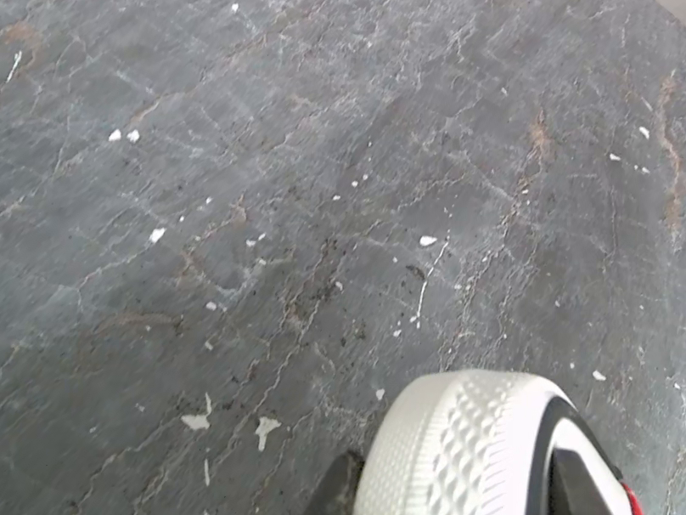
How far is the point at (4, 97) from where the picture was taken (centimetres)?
28.0cm from the camera.
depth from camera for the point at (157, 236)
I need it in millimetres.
It's about 261mm away.
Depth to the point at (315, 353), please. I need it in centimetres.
Approximately 24.9cm.
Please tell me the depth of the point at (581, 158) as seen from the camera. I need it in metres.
0.342m.
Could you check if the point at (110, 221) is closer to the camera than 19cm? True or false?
False
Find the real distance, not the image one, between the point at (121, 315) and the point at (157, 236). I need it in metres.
0.035m
